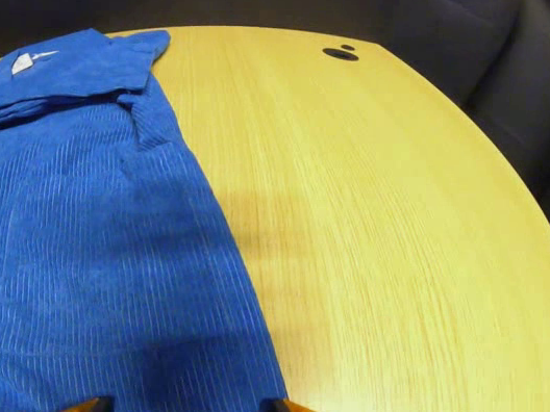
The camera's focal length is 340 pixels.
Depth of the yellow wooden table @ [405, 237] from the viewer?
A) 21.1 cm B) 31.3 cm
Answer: A)
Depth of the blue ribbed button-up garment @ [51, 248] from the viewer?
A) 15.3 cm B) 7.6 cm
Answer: A)
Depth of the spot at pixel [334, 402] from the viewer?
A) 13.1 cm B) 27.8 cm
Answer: A)
